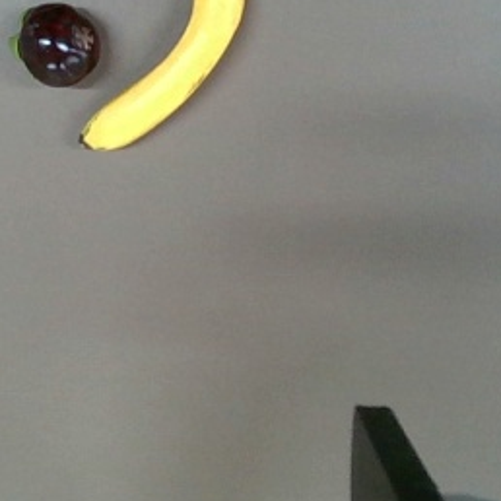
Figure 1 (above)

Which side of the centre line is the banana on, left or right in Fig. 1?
Left.
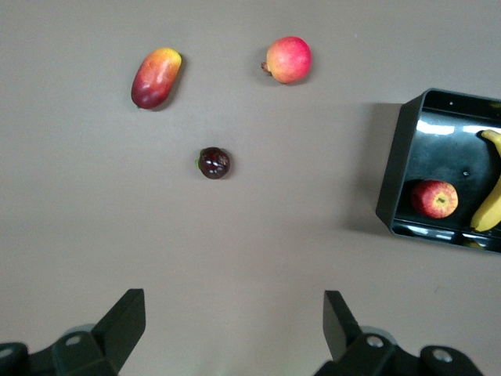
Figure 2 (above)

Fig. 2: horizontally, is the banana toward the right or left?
Right.
